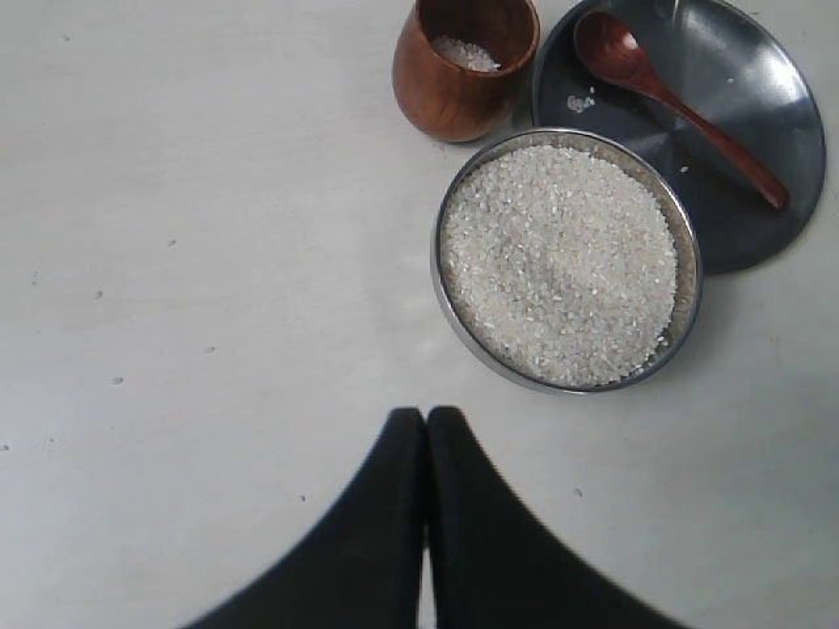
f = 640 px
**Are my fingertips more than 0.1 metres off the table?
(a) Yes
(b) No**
(a)

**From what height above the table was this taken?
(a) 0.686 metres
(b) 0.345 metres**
(b)

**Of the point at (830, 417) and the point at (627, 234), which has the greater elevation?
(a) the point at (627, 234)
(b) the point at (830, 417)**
(a)

